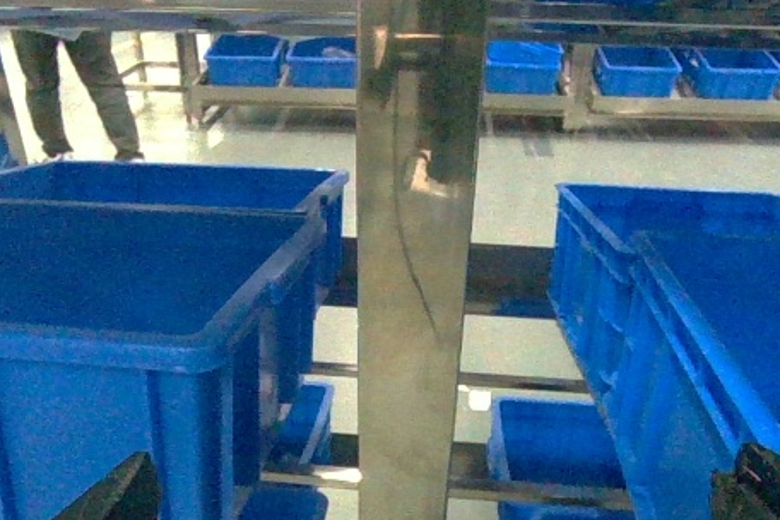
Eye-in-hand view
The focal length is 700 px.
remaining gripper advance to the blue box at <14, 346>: 9.1 in
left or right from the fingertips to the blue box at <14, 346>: Left
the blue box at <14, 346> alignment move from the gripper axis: Left 8.1 in; down 5.4 in
